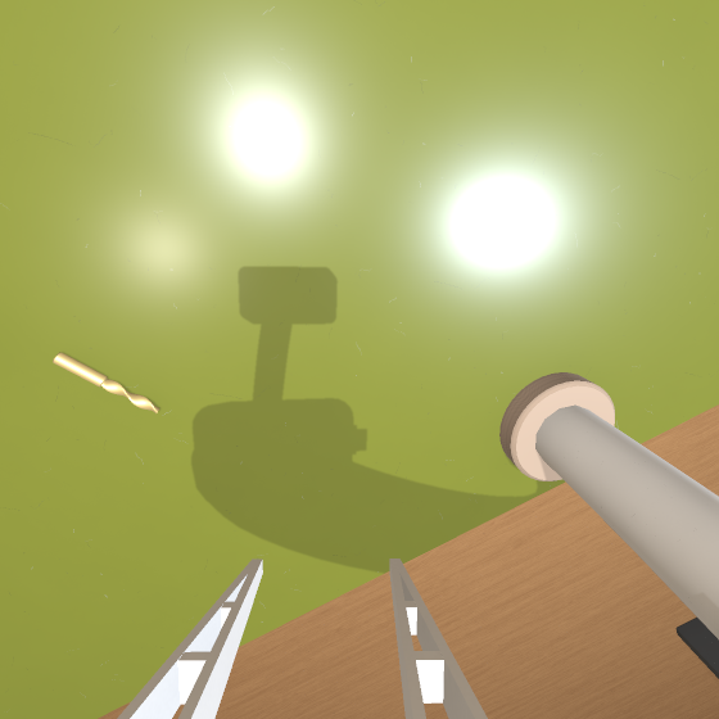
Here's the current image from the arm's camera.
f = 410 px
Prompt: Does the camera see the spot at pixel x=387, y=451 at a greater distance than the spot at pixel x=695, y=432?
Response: Nope.

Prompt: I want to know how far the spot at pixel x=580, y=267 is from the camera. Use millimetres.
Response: 298 mm or so.

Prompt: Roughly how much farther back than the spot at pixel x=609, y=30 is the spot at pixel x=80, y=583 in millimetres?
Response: Just about 66 mm.

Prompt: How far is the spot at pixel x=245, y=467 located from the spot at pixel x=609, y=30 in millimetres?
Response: Around 366 mm, point to point.

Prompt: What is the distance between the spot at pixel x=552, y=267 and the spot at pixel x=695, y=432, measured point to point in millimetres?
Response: Estimated: 1676 mm.

